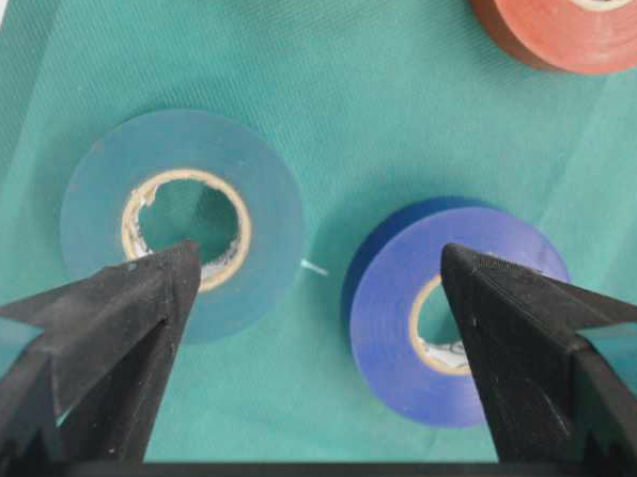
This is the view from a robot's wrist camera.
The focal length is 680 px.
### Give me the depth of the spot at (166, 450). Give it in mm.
about 236 mm

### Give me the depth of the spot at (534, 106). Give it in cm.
about 22.9 cm

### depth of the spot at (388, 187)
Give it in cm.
about 22.7 cm

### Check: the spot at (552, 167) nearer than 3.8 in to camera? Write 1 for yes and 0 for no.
0

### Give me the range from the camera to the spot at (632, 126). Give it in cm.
about 23.6 cm

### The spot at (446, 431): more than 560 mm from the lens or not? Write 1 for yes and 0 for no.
0

